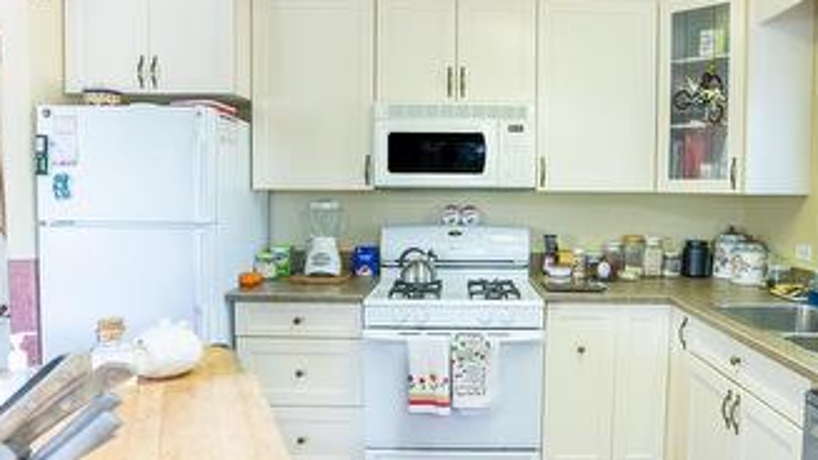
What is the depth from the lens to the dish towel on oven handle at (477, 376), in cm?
224.0
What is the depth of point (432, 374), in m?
2.236
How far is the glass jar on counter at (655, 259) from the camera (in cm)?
285.5
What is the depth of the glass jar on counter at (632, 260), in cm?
292.8
